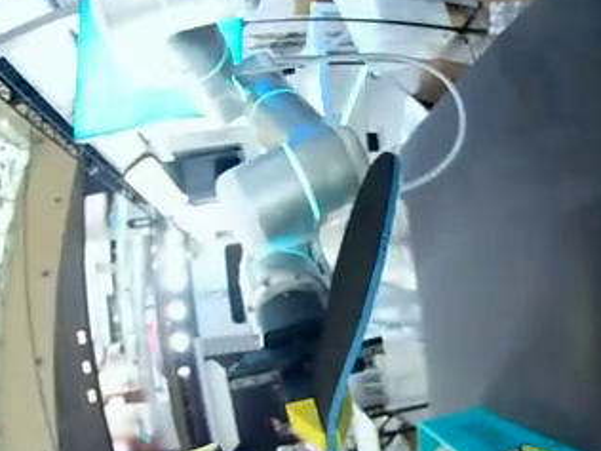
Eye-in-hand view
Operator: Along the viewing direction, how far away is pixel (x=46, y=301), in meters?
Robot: 4.941
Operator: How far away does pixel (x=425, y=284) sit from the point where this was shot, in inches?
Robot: 37.7
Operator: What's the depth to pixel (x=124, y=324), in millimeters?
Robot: 6050
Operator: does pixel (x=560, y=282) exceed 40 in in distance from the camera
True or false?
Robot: false
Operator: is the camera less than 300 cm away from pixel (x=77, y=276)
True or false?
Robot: false
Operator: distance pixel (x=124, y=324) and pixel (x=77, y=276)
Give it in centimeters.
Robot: 112.2
